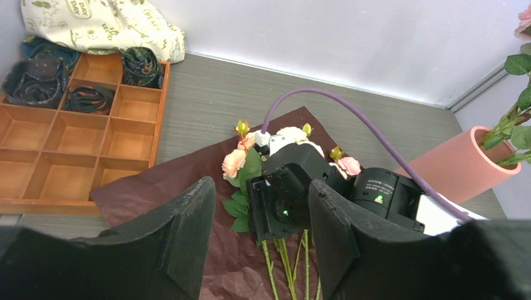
(1) In a straight line, how far is the salmon-pink vase at x=458, y=168 from the fingertips?
Solution: 40.8 cm
(2) Looking down the gripper's axis, how far ahead of the tips is the peach rose at x=233, y=164?
Solution: 23.1 cm
(3) how far left or right do the fingers have to go to be in line with the peach rose at x=233, y=164
Solution: 5.9 cm to the left
